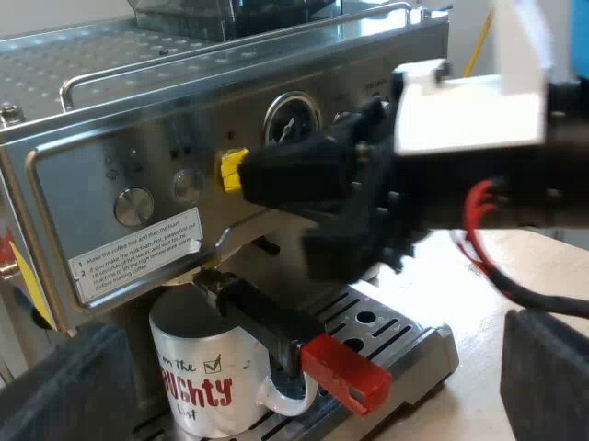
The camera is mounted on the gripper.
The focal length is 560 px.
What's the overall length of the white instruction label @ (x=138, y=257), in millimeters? I'd guess 69 mm.
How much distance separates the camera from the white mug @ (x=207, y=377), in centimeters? It's 38.8 cm away.
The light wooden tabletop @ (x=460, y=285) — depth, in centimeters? Roughly 66.3 cm from the viewpoint.
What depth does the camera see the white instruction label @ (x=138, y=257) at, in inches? Depth: 11.0 in.
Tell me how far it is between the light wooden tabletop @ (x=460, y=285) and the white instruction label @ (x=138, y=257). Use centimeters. It's about 47.2 cm.
